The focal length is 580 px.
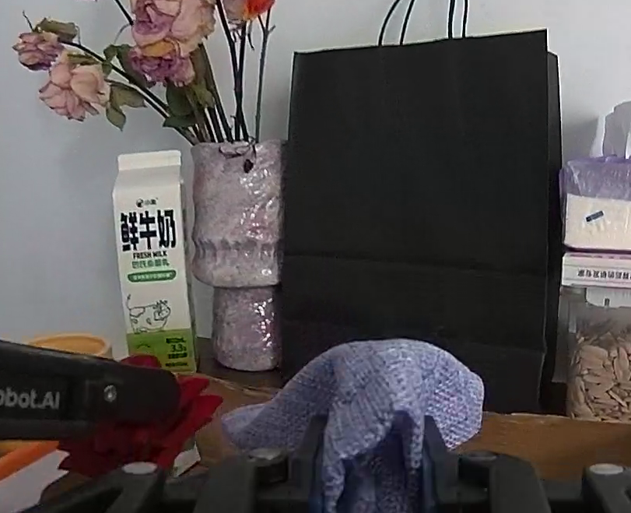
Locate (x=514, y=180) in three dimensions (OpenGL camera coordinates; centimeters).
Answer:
(15.9, 6.2, -44.5)

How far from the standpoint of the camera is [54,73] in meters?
0.536

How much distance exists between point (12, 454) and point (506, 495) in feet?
0.893

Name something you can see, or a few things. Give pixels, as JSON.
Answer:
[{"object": "blue pouch", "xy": [378, 432]}]

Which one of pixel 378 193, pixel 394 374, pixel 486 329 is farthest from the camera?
pixel 378 193

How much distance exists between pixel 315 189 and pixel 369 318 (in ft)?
0.434

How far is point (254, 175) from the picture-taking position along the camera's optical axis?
1.875 ft

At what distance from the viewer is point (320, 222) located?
1.808 ft

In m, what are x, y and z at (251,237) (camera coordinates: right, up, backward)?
(-0.064, 0.020, -0.582)

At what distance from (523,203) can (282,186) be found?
0.802 ft

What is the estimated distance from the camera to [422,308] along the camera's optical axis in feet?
1.652

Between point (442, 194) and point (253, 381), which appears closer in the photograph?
point (442, 194)

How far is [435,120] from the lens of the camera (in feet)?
1.592

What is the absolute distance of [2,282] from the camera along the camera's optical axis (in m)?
1.056

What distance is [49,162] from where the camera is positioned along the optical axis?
926 millimetres

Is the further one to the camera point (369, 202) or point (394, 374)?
point (369, 202)

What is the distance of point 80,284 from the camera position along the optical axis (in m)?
0.915

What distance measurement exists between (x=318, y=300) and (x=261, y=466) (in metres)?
0.465
